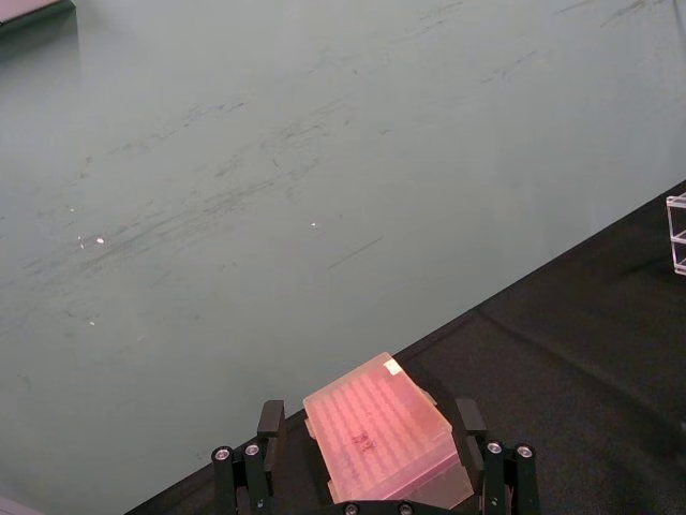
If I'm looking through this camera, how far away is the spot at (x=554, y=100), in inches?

around 33.1 in

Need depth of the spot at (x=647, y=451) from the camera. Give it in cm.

around 25.5 cm

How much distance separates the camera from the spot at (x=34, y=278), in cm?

around 61.2 cm

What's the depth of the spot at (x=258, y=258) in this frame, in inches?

around 28.4 in

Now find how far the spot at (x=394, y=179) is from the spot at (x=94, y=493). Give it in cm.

around 74.3 cm

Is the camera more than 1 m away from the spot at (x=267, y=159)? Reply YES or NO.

NO

